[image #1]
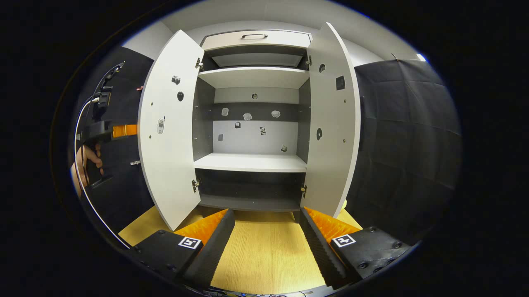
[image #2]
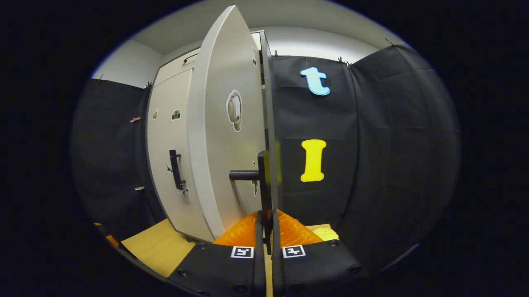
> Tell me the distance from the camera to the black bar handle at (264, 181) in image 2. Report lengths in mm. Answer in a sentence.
It's roughly 102 millimeters from the lens.
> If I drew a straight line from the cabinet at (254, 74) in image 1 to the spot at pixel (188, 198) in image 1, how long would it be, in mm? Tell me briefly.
654 millimeters or so.
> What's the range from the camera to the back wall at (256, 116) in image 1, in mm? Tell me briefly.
Roughly 705 millimeters from the viewpoint.
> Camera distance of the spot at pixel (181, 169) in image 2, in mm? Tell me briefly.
Around 363 millimeters.
